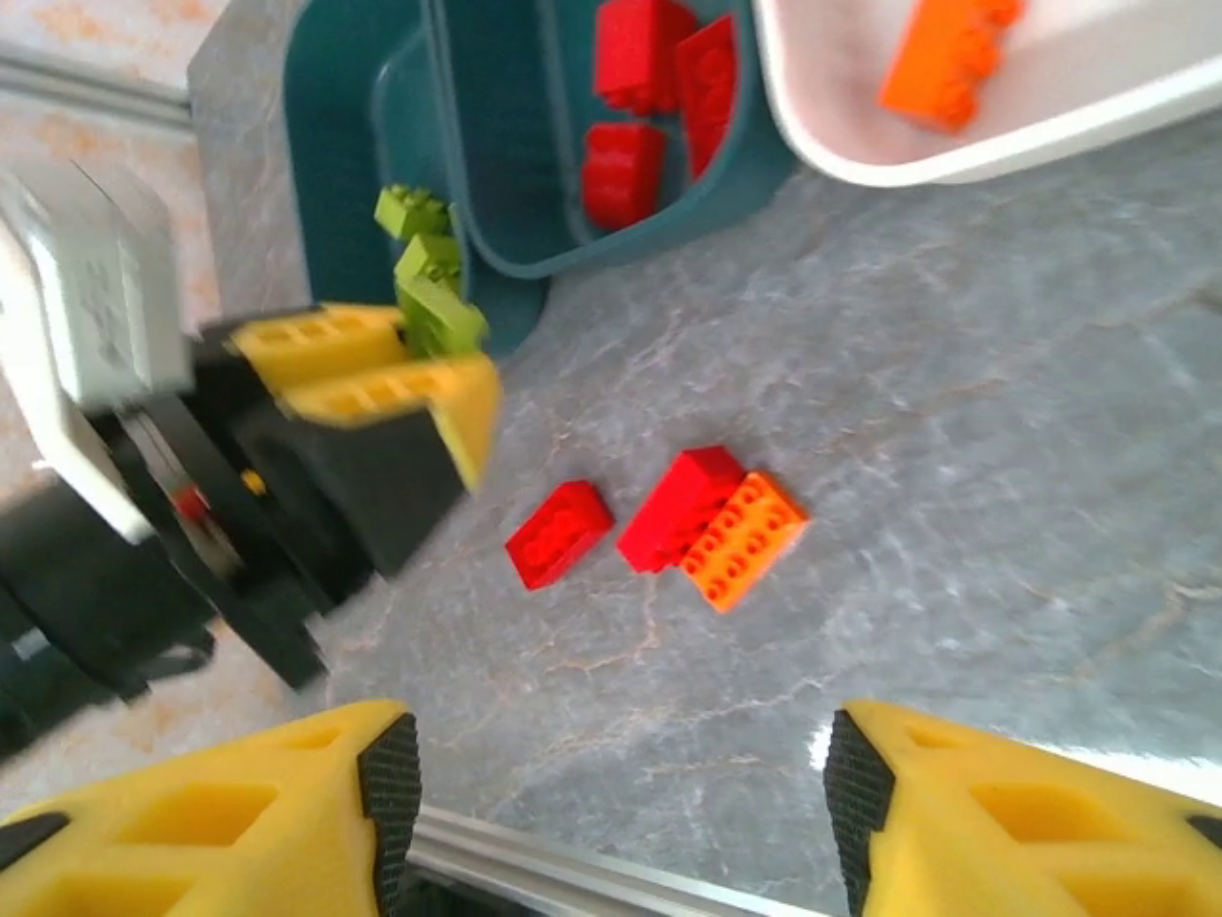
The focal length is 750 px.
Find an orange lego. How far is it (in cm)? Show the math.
Pixel: (760, 524)
Endpoints: (716, 518), (768, 568)
Apparent span = √((768 − 716)² + (568 − 518)²) = 72 px
True span ≈ 3.2 cm
Depth = focal length × true span / apparent span = 750 × 3.2 / 72 = 33.3 cm
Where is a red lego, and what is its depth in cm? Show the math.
Pixel: (701, 478)
Endpoints: (632, 568), (725, 449)
Apparent span = √((725 − 632)² + (568 − 449)²) = 151 px
True span ≈ 7.0 cm
Depth = focal length × true span / apparent span = 750 × 7.0 / 151 = 34.8 cm
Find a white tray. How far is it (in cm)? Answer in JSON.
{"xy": [1096, 71], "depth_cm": 23.8}
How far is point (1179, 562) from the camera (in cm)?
23.7
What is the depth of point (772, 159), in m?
0.290
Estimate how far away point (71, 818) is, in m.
0.062
